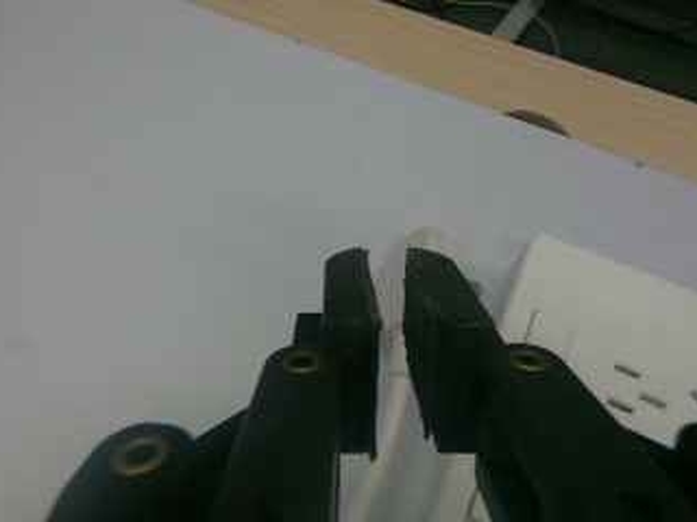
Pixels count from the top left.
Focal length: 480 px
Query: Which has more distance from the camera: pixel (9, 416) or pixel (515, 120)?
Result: pixel (515, 120)
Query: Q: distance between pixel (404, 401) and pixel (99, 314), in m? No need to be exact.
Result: 0.13m
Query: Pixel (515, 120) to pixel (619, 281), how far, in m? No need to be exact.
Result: 0.12m
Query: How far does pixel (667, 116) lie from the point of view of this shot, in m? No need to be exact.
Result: 0.28m
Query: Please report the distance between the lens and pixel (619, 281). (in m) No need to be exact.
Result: 0.18m
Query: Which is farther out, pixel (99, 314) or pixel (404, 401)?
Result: pixel (99, 314)
